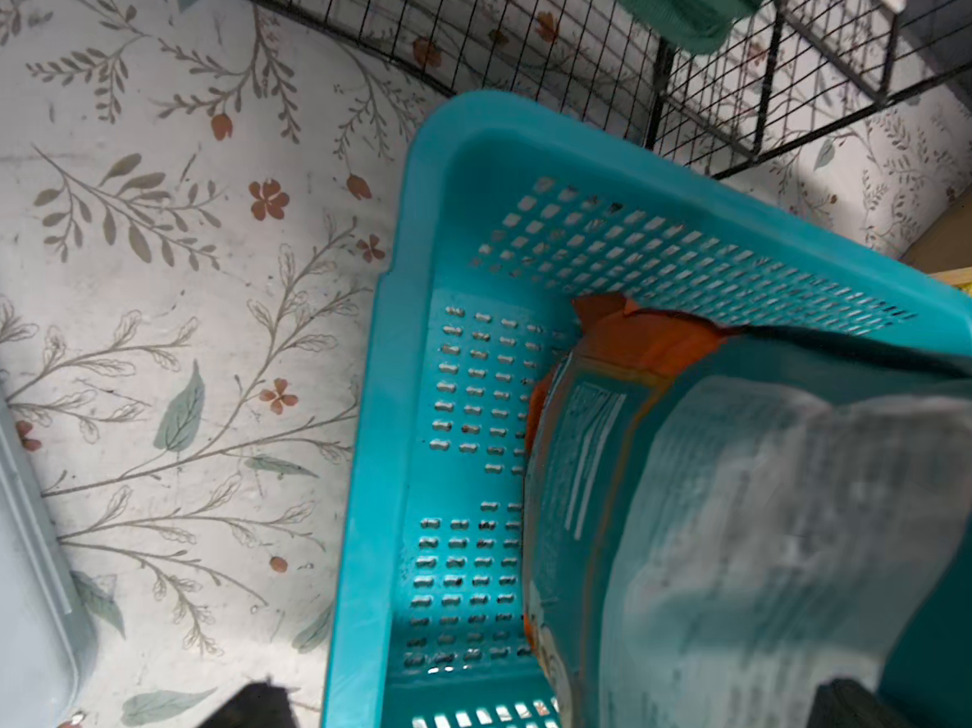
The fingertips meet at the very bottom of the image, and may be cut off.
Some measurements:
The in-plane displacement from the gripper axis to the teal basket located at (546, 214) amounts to 2 mm to the right and 49 mm up.
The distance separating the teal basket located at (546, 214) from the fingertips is 170 mm.
